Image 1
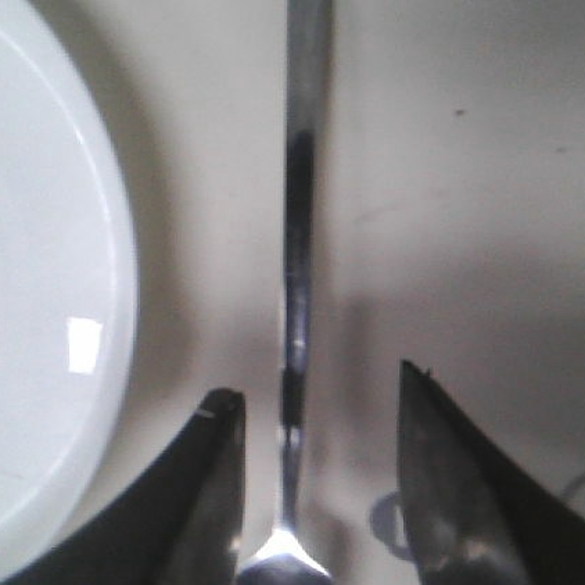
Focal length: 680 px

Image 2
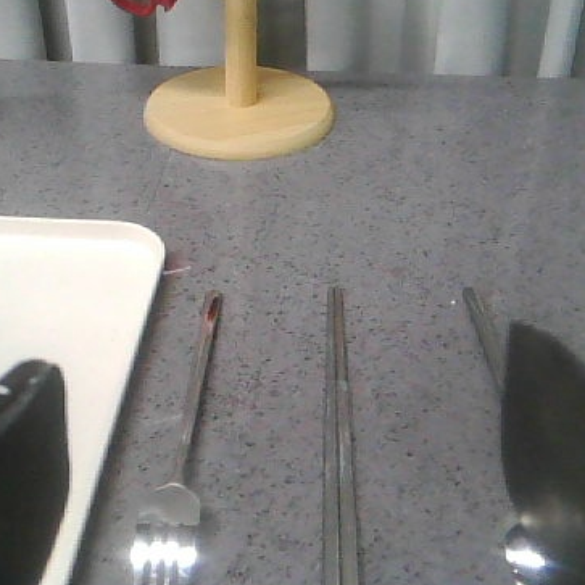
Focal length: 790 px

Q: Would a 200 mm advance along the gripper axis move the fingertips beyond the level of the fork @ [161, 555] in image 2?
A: yes
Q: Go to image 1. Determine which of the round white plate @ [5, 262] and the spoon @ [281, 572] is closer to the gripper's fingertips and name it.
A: spoon
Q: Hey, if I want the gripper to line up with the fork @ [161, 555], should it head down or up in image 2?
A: down
